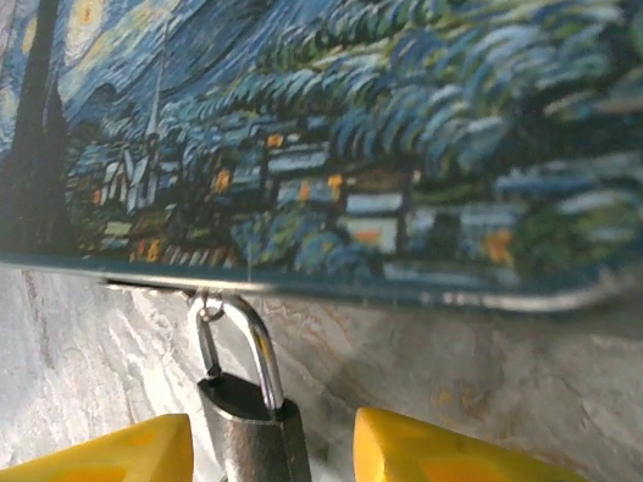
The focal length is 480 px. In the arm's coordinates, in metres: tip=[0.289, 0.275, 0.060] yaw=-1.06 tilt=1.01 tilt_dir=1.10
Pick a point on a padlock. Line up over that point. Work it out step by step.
Padlock: pixel (255, 425)
Where the gripper would land: (382, 428)
Offset right in the image ≈ -0.015 m
Offset up in the image ≈ 0.002 m
Image right, in the arm's axes = (cos(yaw), sin(yaw)) = (cos(-1.06), sin(-1.06)) = (0.489, -0.872)
Image up, in the arm's axes = (-sin(yaw), cos(yaw)) = (0.872, 0.489)
Move = offset right · image right + offset up · image up = -0.015 · (0.489, -0.872) + 0.002 · (0.872, 0.489) = (-0.006, 0.014) m
Target = tip + move = (0.289, 0.275) + (-0.006, 0.014) = (0.283, 0.289) m
Distance to move = √((-0.006)² + 0.014²) = 0.015 m
Already lined up (within 0.02 m)? 0.015 < 0.02, so yes
